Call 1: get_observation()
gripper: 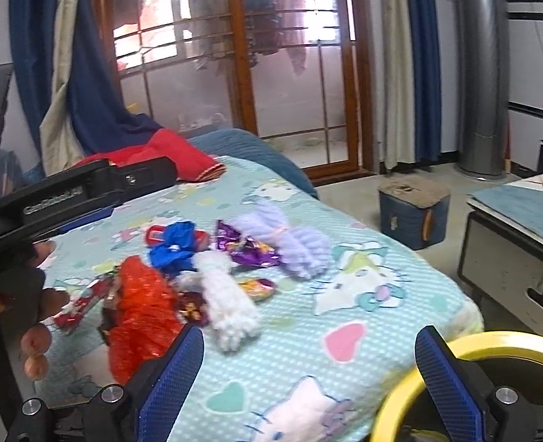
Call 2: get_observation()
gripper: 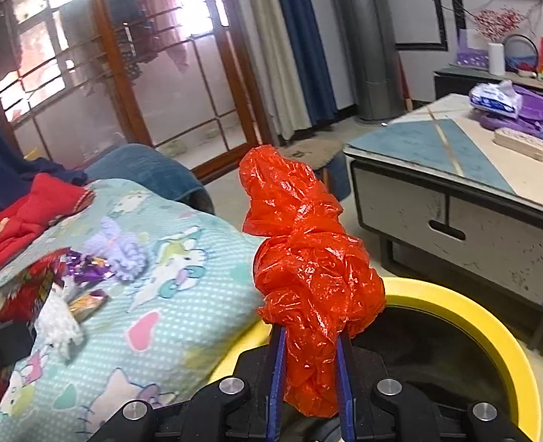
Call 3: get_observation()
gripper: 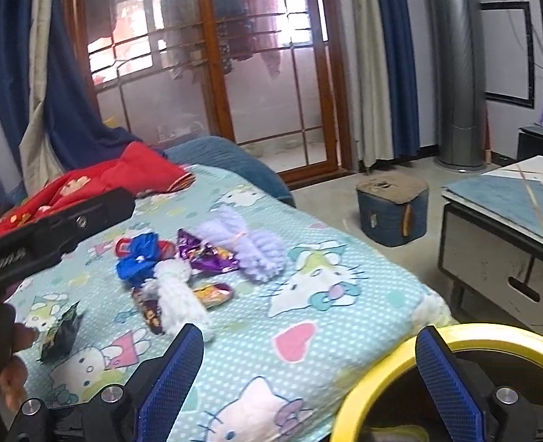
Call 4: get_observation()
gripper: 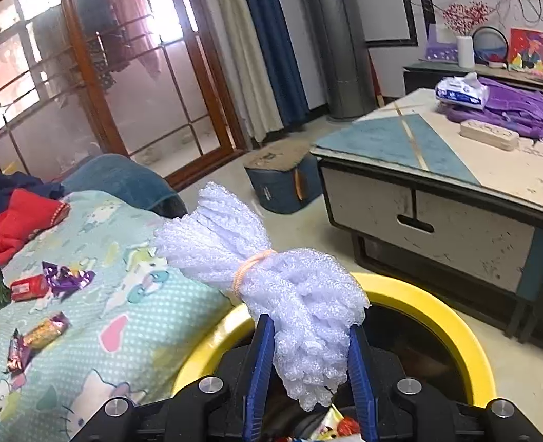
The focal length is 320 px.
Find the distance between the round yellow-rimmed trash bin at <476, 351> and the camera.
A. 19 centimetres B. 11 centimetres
A.

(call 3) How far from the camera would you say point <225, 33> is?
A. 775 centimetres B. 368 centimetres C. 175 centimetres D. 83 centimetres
C.

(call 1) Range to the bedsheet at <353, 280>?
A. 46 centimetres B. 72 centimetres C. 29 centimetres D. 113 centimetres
C.

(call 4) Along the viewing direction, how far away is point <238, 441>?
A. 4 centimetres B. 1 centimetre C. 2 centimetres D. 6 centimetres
D.

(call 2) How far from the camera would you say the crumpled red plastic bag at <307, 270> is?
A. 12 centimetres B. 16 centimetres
A.

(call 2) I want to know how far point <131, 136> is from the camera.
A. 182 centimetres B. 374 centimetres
A.

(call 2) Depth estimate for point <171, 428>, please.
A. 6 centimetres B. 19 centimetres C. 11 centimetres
A.

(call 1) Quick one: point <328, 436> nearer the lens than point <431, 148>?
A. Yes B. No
A.

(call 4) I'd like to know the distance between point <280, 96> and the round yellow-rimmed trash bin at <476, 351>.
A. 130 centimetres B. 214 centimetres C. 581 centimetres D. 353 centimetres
B.

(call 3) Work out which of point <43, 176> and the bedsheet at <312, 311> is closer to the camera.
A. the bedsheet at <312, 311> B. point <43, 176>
A.

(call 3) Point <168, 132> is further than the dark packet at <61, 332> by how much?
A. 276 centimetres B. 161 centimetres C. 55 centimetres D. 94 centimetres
B.

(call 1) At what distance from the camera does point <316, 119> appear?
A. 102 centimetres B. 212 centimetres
B.

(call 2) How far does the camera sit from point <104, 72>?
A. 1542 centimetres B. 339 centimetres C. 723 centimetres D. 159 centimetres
D.

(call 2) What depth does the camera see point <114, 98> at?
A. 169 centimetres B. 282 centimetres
A.

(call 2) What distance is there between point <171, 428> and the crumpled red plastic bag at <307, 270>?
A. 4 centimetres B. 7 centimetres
B.

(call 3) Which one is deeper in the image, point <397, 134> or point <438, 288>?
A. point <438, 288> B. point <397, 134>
B.

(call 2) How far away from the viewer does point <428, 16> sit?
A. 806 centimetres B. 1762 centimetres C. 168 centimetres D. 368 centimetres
C.

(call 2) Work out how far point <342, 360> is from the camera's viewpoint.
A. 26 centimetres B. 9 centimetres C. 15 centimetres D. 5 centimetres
B.

